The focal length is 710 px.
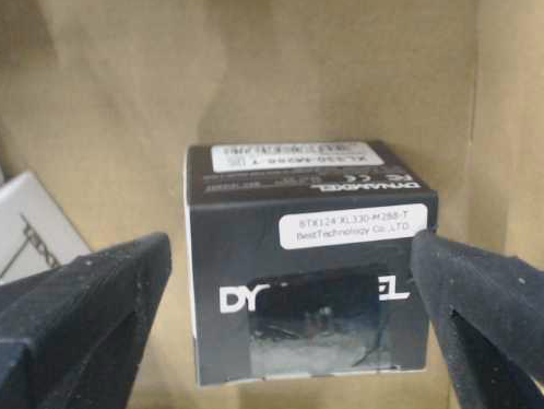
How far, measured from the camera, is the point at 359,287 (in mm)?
164

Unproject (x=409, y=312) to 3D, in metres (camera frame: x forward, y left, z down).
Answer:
(0.168, -0.033, 0.026)

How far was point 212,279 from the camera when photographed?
16.0 cm

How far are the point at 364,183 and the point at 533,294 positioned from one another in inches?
2.51

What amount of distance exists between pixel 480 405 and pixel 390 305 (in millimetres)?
40

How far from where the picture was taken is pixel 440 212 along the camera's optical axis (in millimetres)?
214

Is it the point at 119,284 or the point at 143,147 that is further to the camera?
the point at 143,147

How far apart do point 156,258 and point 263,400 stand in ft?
0.337

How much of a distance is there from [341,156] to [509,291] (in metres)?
0.085

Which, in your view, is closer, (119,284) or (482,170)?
(119,284)

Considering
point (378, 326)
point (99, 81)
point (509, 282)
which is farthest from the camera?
point (99, 81)

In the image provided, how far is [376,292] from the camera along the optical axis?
165mm

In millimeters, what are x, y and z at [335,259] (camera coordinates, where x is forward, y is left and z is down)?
(161, -15, 13)

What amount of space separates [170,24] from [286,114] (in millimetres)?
40

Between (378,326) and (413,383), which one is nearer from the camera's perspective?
(378,326)

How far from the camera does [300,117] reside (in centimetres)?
20.5

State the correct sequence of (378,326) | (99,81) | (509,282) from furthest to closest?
(99,81) → (378,326) → (509,282)

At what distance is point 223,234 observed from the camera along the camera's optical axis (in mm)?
157

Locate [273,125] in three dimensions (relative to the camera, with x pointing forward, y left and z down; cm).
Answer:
(20.6, 0.0, -2.3)

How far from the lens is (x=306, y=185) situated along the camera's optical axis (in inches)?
6.52

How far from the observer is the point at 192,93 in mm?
203

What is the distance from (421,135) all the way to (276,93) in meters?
0.044

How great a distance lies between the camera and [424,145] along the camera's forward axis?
20.8 cm
